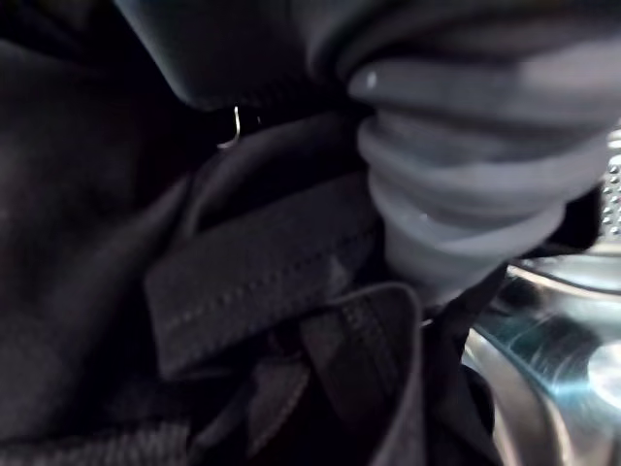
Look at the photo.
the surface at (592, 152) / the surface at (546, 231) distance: 1.7 cm.
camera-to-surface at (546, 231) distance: 6.3 cm.
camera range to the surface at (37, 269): 7.0 cm.
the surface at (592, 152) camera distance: 5.2 cm.
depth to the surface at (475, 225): 6.0 cm.
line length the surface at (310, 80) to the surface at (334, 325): 5.5 cm.
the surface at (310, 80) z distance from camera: 6.7 cm.
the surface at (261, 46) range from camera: 6.4 cm.
